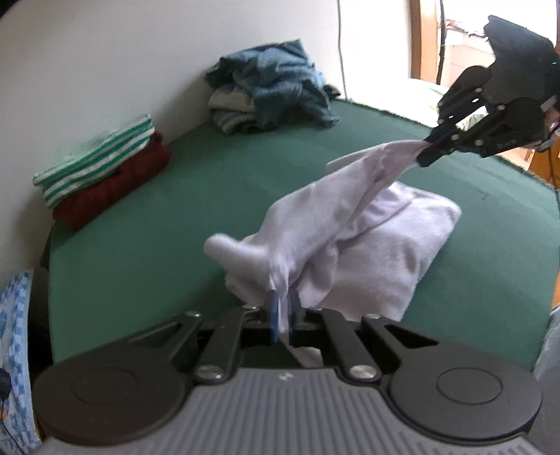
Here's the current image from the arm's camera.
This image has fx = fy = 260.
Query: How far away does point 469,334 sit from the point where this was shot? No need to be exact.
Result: approximately 190 mm
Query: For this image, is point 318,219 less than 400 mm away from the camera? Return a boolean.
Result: true
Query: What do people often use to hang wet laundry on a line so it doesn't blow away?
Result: Clothes pegs
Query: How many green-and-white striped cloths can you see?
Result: Just one
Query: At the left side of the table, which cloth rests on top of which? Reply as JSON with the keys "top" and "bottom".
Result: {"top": "green-and-white striped cloth", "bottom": "dark red cloth"}
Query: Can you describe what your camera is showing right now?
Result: A pale garment lies crumpled on a green table with one end held up by another black gripper at the right, while folded clothes sit along the table's far and left edges and my own black gripper shows at the bottom.
